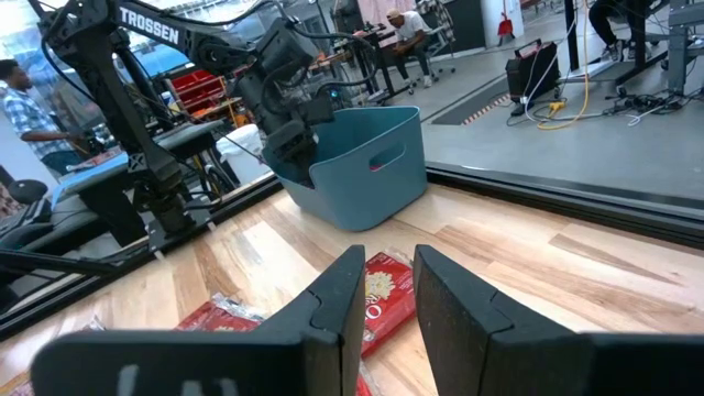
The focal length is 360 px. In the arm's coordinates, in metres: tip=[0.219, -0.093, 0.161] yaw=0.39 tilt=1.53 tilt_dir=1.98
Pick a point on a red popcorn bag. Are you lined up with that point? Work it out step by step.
Red popcorn bag: pixel (389, 297)
Where the gripper would land if lowered vertically: below the image
Gap right in the image ~ -0.032 m
Gap up in the image ~ 0.171 m
Image right, in the arm's axes = (cos(yaw), sin(yaw)) = (cos(0.39), sin(0.39)) = (0.925, 0.380)
Image up, in the arm's axes = (-sin(yaw), cos(yaw)) = (-0.380, 0.925)
Move = gap right * image right + gap up * image up = -0.032 * (0.925, 0.380) + 0.171 * (-0.380, 0.925) = (-0.095, 0.146) m
New position = tip + move = (0.219, -0.093) + (-0.095, 0.146) = (0.124, 0.053) m
Length of the move = sqrt((-0.095)**2 + 0.146**2) = 0.174 m
Lined up (within 0.02 m)? 0.174 >= 0.02, so no
